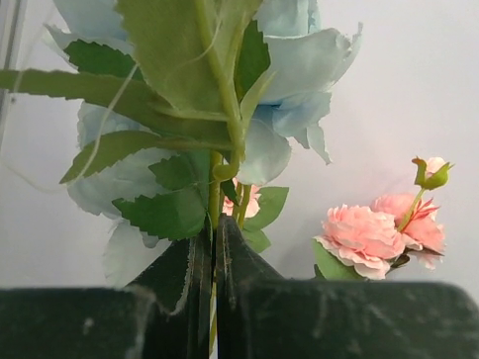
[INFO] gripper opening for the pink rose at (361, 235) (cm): 6.3
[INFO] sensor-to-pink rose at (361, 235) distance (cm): 31.2
